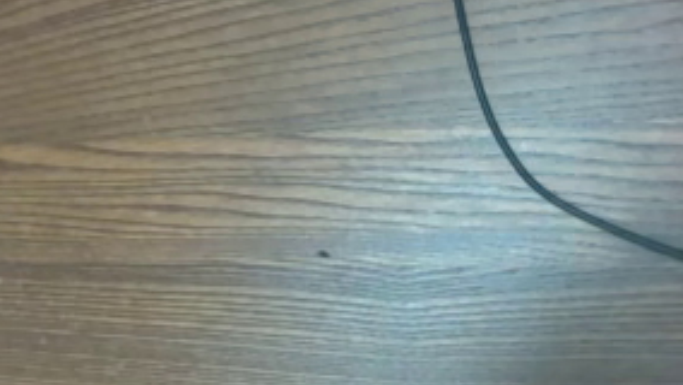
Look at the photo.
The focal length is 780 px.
| camera-to-spot at (513, 44) distance | 417 mm |
| measured depth of the spot at (676, 347) | 386 mm |
| depth reading for the spot at (527, 220) | 407 mm |
| true distance the spot at (676, 347) to the spot at (138, 42) | 340 mm |
